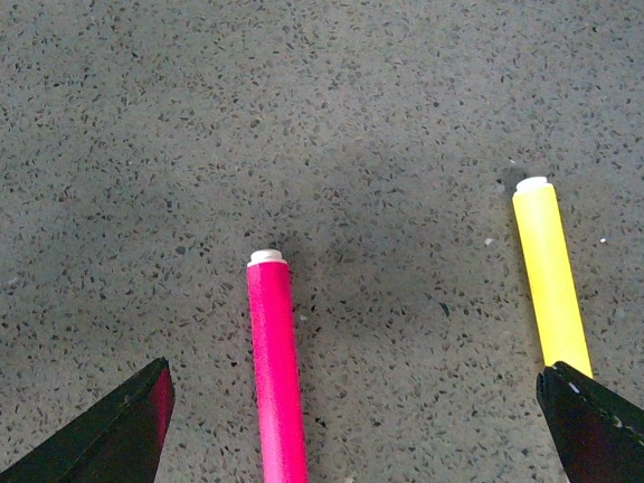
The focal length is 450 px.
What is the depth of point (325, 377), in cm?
16.8
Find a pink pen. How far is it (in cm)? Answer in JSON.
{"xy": [268, 271], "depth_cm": 16.1}
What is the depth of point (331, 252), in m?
0.176
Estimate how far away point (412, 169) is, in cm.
18.2
